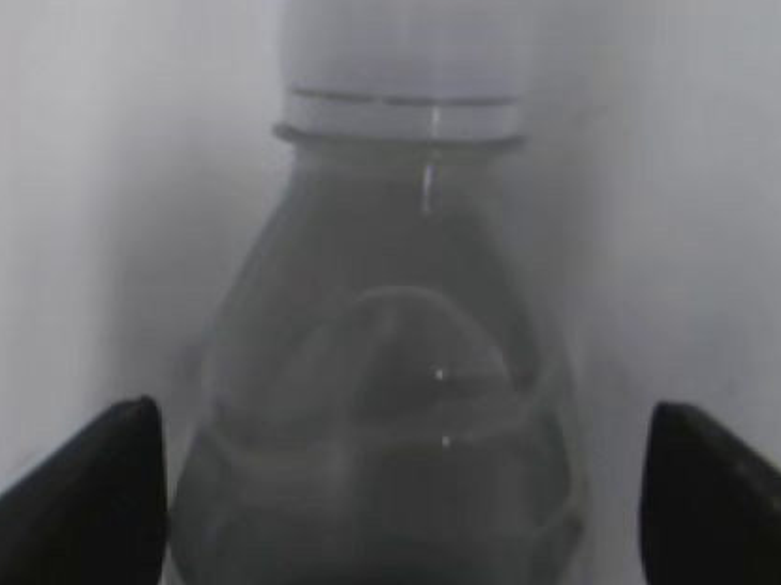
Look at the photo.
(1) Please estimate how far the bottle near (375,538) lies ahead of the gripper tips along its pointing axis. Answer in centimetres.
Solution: 2.5 centimetres.
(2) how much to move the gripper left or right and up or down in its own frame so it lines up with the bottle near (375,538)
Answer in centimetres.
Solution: Left 0.4 centimetres; down 2.8 centimetres.
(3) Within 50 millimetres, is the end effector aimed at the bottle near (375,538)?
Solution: Yep.
